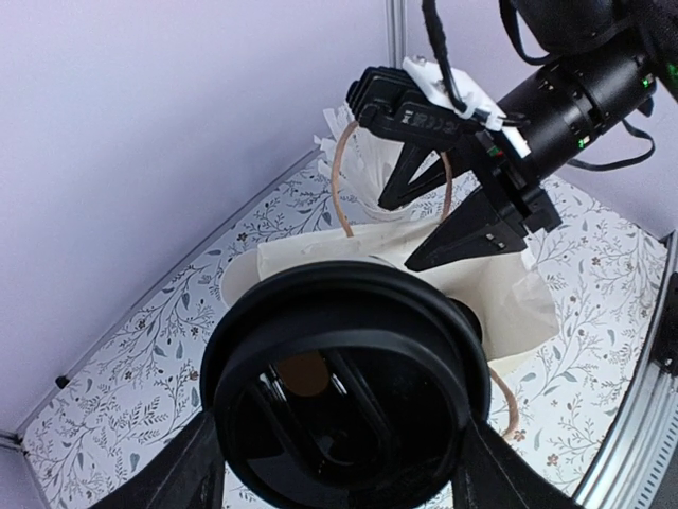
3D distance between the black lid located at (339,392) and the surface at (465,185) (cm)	56.9
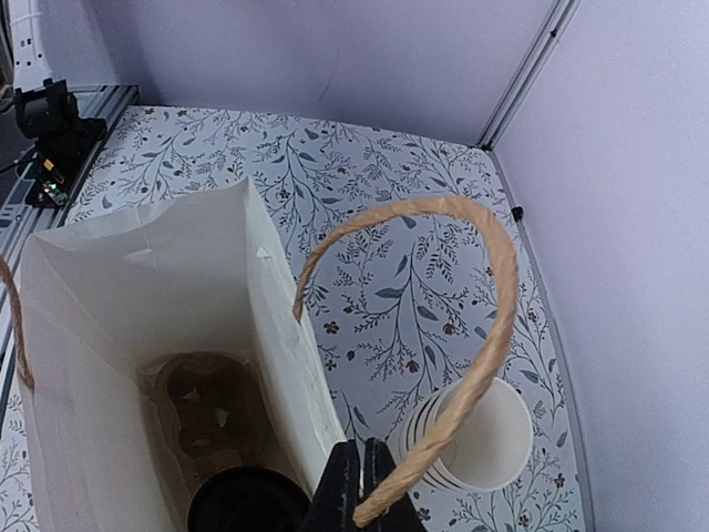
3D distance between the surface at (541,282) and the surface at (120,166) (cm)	68.3
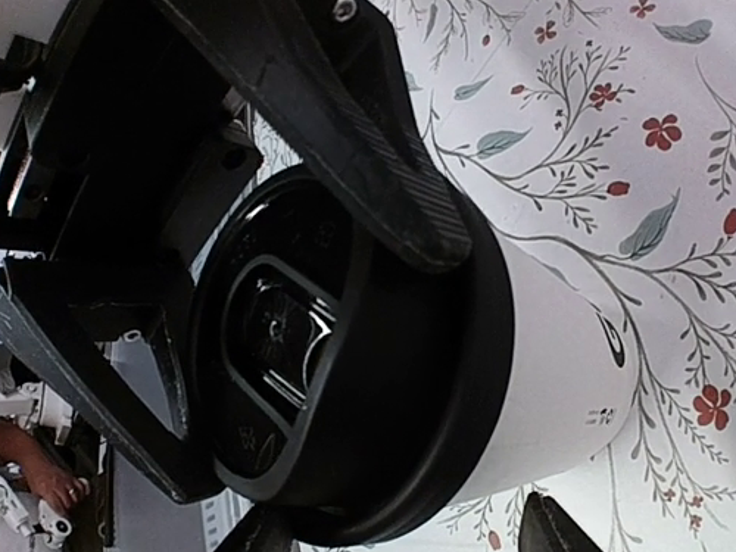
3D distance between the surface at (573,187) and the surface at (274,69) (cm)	15.8
